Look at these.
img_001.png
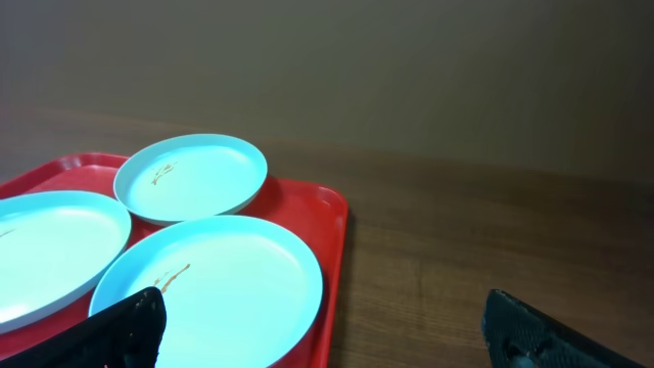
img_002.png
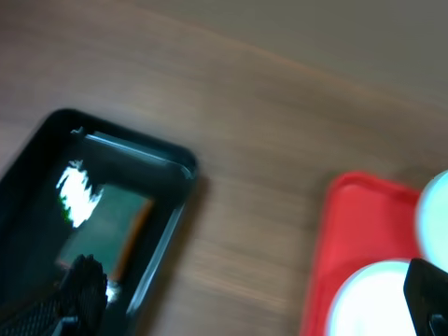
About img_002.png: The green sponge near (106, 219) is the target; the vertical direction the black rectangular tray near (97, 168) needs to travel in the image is down.
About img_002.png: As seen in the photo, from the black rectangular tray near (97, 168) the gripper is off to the right.
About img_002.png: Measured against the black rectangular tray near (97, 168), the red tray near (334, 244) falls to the right in the image.
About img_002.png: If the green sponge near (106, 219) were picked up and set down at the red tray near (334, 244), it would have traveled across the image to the right.
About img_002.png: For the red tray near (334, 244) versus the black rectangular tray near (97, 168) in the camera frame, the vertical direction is down.
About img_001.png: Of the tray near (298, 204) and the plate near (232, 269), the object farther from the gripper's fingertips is the tray.
